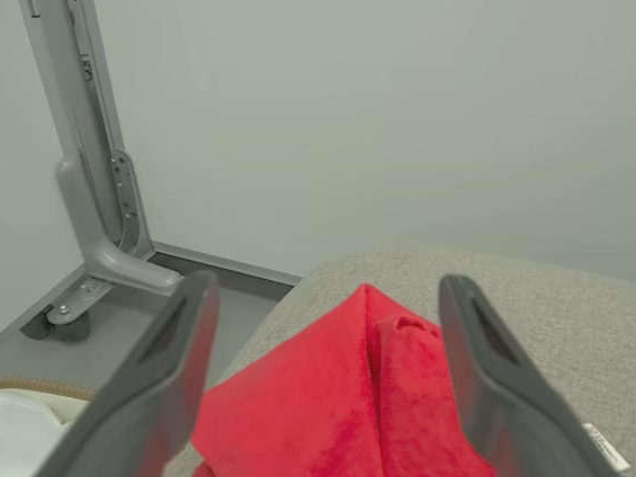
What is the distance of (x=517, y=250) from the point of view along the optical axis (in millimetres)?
664

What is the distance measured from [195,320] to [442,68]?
1.860 ft

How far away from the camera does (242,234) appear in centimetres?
83.0

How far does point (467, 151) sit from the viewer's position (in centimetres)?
63.2

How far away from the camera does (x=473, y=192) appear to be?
2.142ft

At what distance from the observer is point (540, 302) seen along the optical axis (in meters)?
0.354

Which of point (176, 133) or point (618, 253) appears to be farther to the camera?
point (176, 133)

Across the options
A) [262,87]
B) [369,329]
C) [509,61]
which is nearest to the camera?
[369,329]

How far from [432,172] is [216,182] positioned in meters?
0.316

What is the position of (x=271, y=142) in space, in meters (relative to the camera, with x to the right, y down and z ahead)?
(-0.060, -0.125, 0.729)

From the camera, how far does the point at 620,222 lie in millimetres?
602

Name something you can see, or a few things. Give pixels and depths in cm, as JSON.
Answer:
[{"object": "garment", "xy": [357, 459], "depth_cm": 18.3}]

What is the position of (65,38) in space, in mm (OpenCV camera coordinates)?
(-335, -266, 736)

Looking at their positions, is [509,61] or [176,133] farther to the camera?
[176,133]

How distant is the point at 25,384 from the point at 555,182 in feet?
2.003

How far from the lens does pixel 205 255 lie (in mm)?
886

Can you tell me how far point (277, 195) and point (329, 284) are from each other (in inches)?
14.98

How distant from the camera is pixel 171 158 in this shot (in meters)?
0.812
